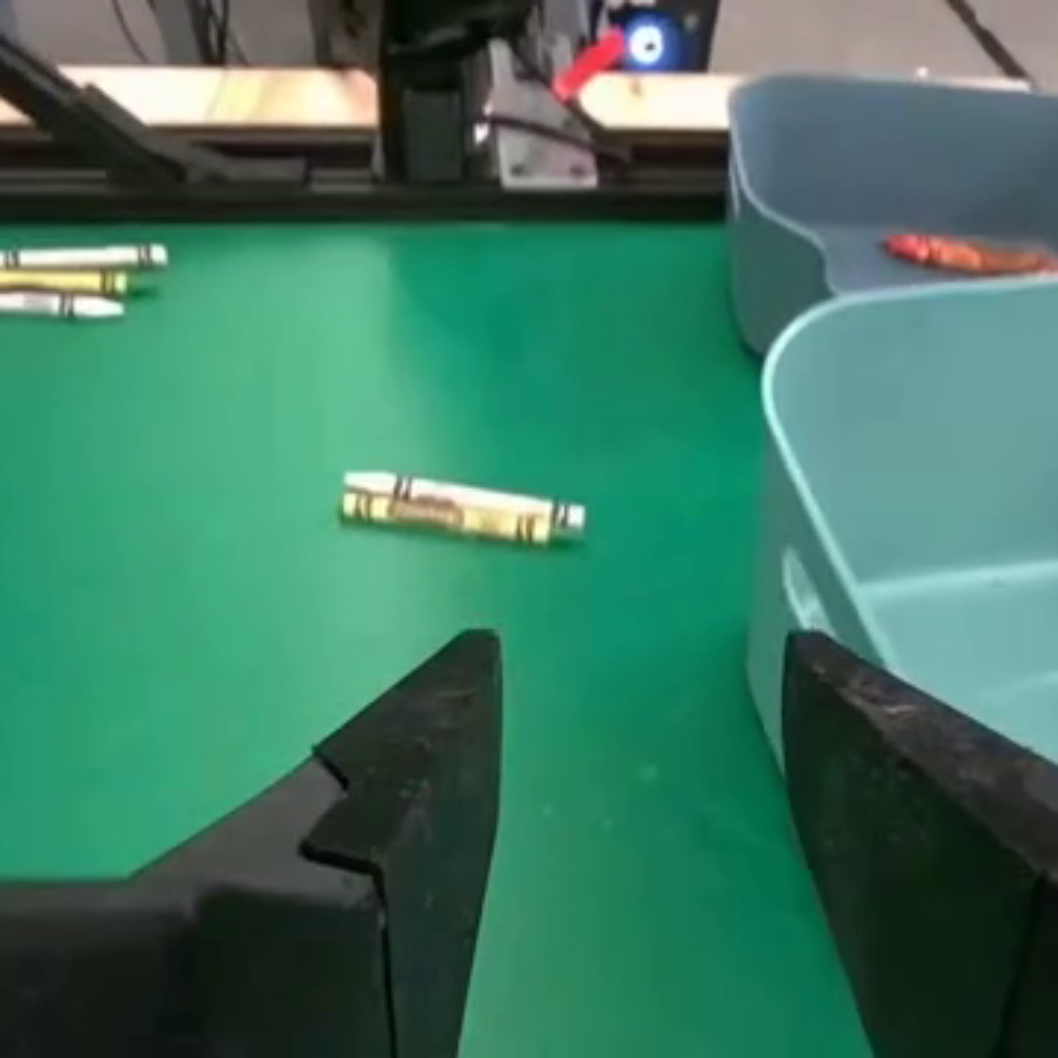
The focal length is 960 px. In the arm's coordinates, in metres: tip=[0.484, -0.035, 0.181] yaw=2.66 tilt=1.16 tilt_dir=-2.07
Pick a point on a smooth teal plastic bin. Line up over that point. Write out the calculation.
Smooth teal plastic bin: pixel (874, 160)
Going straight down, the gripper lands: below the picture
Error right in the picture ~ 0.141 m
Error up in the picture ~ 0.397 m
Picture right, in the arm's axes = (cos(yaw), sin(yaw)) = (cos(2.66), sin(2.66)) = (-0.886, 0.463)
Picture up, in the arm's axes = (-sin(yaw), cos(yaw)) = (-0.463, -0.886)
Move = error right * picture right + error up * picture up = 0.141 * (-0.886, 0.463) + 0.397 * (-0.463, -0.886) = (-0.309, -0.286) m
Goal = tip + move = (0.484, -0.035) + (-0.309, -0.286) = (0.175, -0.321) m
Distance to move = sqrt((-0.309)**2 + (-0.286)**2) = 0.421 m
Already lined up (within 0.02 m)? 0.421 >= 0.02, so no
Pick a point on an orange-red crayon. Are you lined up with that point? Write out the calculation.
Orange-red crayon: pixel (950, 254)
Going straight down, the gripper lands: below the picture
Error right in the picture ~ 0.184 m
Error up in the picture ~ 0.375 m
Picture right, in the arm's axes = (cos(yaw), sin(yaw)) = (cos(2.66), sin(2.66)) = (-0.886, 0.463)
Picture up, in the arm's axes = (-sin(yaw), cos(yaw)) = (-0.463, -0.886)
Move = error right * picture right + error up * picture up = 0.184 * (-0.886, 0.463) + 0.375 * (-0.463, -0.886) = (-0.337, -0.247) m
Goal = tip + move = (0.484, -0.035) + (-0.337, -0.247) = (0.147, -0.282) m
Distance to move = sqrt((-0.337)**2 + (-0.247)**2) = 0.418 m
Lined up (within 0.02 m)? 0.418 >= 0.02, so no
